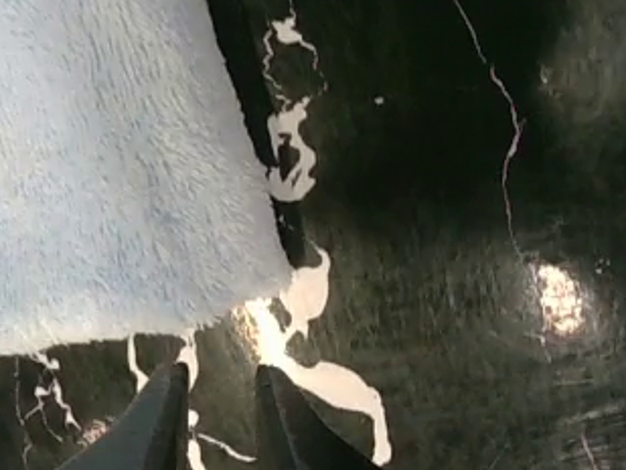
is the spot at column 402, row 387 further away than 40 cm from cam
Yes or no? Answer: no
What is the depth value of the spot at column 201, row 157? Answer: approx. 17.1 cm
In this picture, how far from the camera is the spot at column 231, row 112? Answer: approx. 16.9 cm
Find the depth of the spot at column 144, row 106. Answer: approx. 16.9 cm
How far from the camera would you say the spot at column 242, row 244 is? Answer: approx. 17.7 cm
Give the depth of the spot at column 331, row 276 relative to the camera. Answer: approx. 18.8 cm
